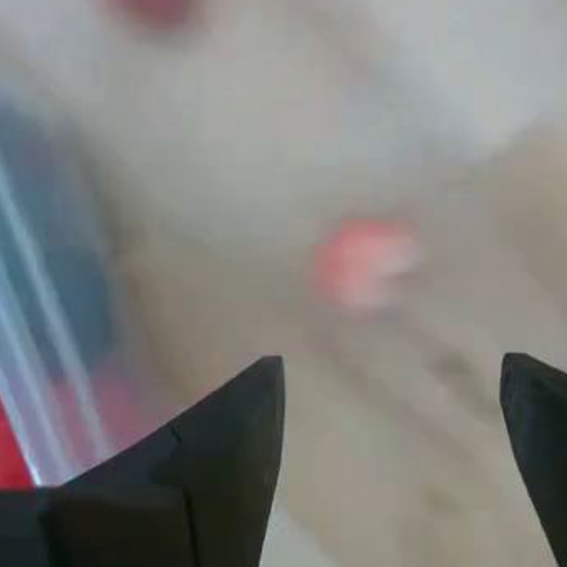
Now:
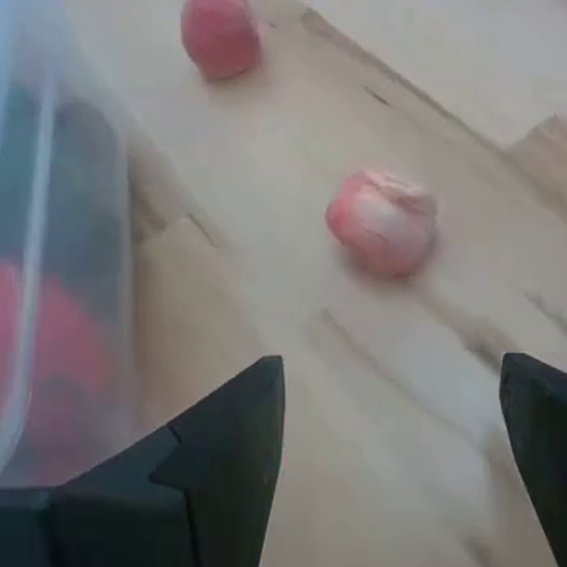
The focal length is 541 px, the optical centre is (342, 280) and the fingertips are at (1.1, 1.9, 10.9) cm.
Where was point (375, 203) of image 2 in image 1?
[366, 264]
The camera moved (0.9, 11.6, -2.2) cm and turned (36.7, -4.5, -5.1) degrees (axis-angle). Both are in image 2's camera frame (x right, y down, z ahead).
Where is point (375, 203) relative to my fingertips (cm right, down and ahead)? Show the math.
Same point in image 1: (366, 264)
Lens distortion: small
Without the rotation = (366, 264) rotated by (-36.7, 4.5, 5.1) degrees = (404, 665)
Parallax in y = 665 - 203 = 462 px
Pixels from centre = 665 - 280 = 385 px
Depth = (focal length * move down - pixels from centre * move ahead) / parallax = (541 * 11.6 - 385 * (-2.2)) / 462 = (6275.6 - (-847)) / 462 = 7122.6 / 462 = 15.4 cm
Right of the camera = (x - centre x) * depth / focal length = (375 - 342) * 15.4 / 541 = 0.9 cm
Down from the camera = (y - centre y) * depth / focal length = (203 - 280) * 15.4 / 541 = -2.2 cm
From the fingertips = (right, down, depth) - fingertips = (0.9, -2.2, 15.4) - (1.1, 1.9, 10.9) = (-0.2, -4.1, 4.5) cm
If I closed now, would that point be between the fingertips? no
